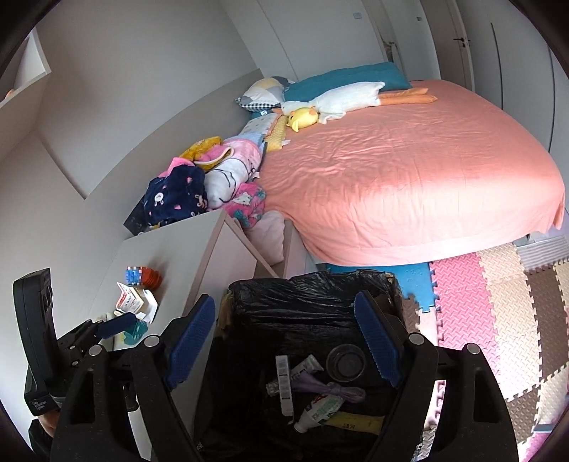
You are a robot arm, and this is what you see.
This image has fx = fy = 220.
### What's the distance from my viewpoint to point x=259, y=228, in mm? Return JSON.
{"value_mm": 770}

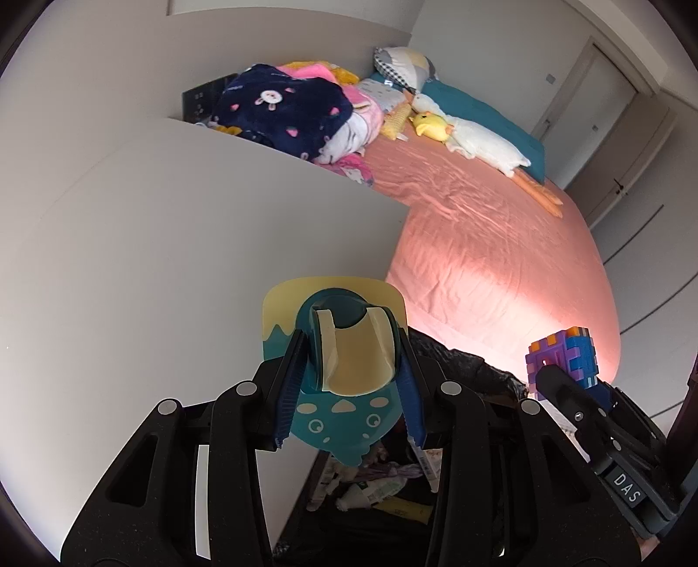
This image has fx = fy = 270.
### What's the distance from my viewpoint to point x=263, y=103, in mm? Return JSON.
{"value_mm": 419}

